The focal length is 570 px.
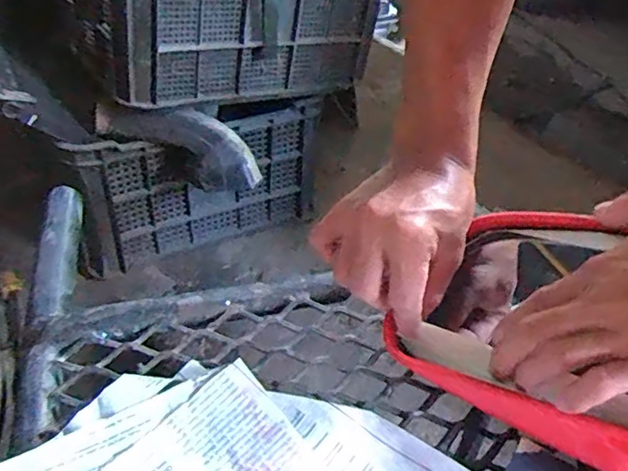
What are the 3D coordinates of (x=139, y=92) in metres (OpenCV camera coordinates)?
(-0.285, -0.233, 0.935)

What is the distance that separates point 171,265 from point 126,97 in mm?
404

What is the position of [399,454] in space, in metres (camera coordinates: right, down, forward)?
(0.050, 0.128, 0.335)

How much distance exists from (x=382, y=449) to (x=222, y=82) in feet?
2.644

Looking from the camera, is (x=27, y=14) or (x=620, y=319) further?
(x=27, y=14)

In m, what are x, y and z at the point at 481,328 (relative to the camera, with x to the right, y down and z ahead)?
(0.116, 0.064, 0.396)

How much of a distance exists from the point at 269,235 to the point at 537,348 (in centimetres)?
107.0

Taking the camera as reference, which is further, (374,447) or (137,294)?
(137,294)

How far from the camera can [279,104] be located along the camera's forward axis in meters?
1.128

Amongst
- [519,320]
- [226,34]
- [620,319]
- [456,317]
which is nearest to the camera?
[620,319]

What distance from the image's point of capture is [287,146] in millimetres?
1206

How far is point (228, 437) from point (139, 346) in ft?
0.331

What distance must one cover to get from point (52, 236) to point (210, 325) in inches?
7.11

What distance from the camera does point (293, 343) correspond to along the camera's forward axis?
403 millimetres

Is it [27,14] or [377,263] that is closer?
[377,263]

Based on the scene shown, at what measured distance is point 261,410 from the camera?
1.142 ft

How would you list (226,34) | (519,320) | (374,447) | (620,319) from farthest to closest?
(226,34)
(374,447)
(519,320)
(620,319)

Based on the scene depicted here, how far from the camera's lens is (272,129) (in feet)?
3.788

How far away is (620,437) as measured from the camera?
291 millimetres

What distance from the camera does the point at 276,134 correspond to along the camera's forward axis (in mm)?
1172

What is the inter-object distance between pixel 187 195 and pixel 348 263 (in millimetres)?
866

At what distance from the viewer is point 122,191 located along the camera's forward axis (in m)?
1.076

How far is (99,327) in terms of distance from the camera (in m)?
0.400
